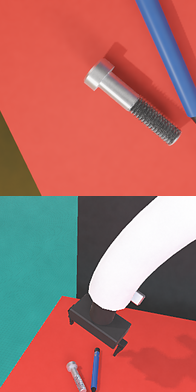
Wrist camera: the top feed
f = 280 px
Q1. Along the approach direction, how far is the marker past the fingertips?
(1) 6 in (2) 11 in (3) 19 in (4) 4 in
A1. (4)

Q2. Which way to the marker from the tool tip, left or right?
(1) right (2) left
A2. (1)

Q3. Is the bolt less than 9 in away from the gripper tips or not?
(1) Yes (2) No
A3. (1)

